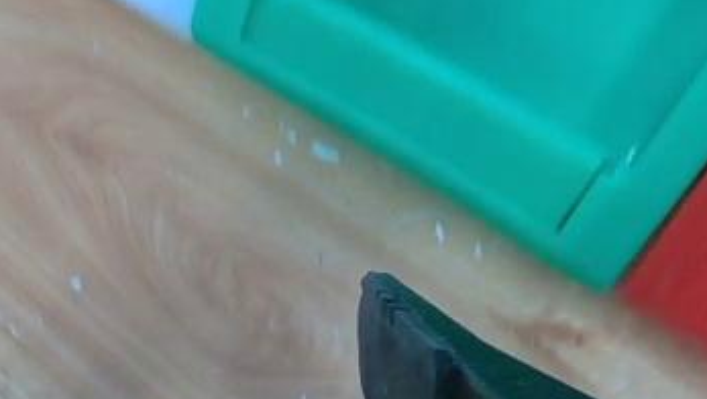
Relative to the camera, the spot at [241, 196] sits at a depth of 245 millimetres.
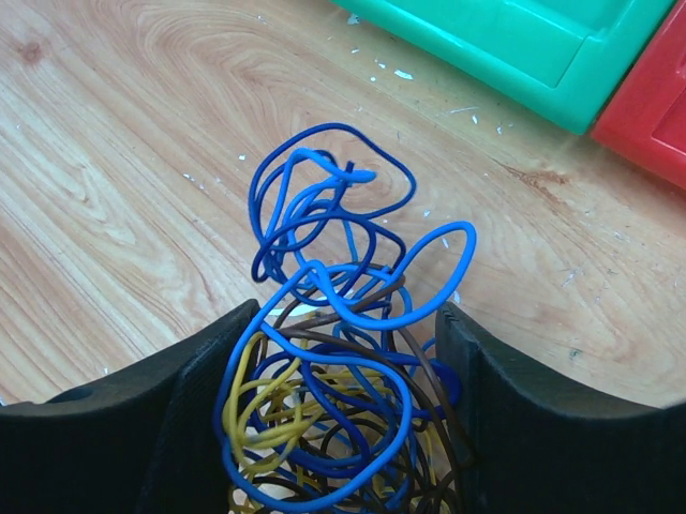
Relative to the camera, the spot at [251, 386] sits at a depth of 114 millimetres.
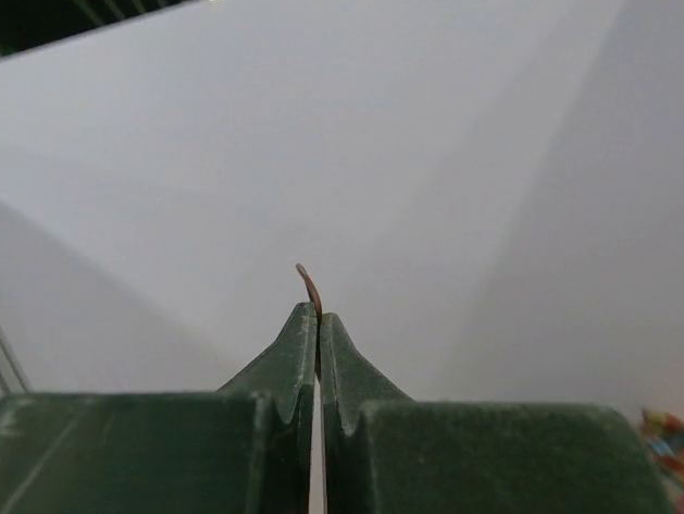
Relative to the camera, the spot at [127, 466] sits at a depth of 31 millimetres.
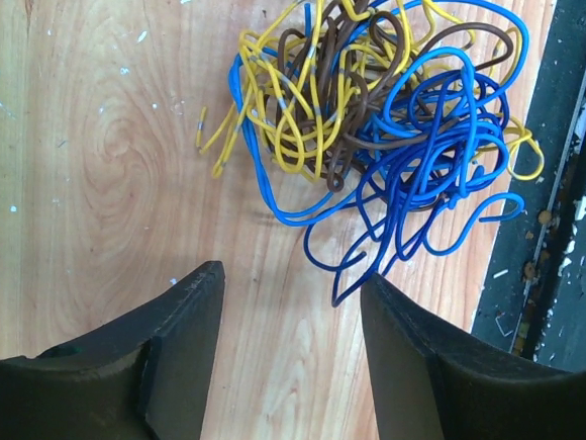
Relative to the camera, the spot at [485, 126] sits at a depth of 138 millimetres.
